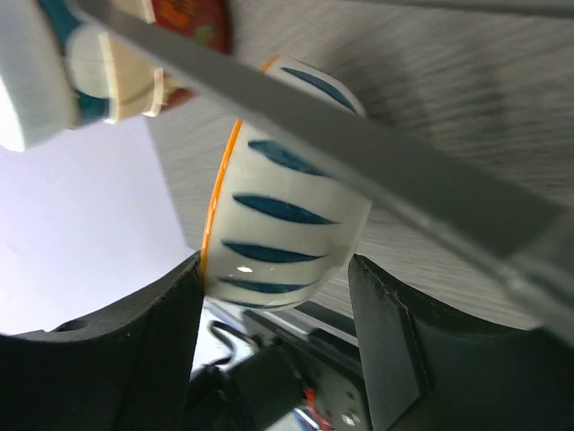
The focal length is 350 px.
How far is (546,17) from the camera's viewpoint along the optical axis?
0.10 metres

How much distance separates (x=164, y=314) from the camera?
0.09 m

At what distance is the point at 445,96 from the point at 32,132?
205 mm

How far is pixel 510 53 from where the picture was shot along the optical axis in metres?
0.11

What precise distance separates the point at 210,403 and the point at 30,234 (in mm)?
377

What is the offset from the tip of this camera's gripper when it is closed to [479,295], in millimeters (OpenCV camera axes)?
(87, 16, 3)

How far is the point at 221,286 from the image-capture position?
0.12 m

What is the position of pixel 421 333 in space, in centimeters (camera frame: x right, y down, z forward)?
(2.9, 2.5, 7.5)

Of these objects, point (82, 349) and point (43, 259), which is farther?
point (43, 259)

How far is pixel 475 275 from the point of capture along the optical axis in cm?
15.0

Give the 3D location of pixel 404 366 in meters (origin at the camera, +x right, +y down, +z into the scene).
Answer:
(0.028, 0.036, 0.086)

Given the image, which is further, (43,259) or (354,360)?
(43,259)

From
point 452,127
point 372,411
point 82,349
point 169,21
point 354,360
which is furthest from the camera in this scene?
point 354,360

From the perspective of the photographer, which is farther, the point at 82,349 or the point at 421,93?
the point at 421,93

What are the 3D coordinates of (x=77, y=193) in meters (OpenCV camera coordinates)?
(-0.299, -0.034, 0.497)

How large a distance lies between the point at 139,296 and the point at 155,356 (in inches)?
0.70

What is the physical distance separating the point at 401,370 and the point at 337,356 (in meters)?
0.20

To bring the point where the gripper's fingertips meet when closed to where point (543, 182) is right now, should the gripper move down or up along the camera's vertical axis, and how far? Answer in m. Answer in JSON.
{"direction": "up", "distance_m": 0.030}

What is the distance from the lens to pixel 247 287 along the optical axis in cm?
12.1

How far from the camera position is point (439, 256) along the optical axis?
16.3cm

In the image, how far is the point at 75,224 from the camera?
0.50 metres

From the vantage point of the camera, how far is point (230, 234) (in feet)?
0.37

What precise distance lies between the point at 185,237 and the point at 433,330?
1.712ft

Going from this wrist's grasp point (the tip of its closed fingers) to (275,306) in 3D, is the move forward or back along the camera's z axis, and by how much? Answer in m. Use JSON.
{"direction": "back", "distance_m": 0.019}

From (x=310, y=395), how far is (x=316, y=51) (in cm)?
28.3

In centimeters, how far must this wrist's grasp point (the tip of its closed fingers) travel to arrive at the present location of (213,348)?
52.4

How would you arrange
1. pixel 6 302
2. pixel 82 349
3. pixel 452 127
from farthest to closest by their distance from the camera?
pixel 6 302 > pixel 452 127 > pixel 82 349
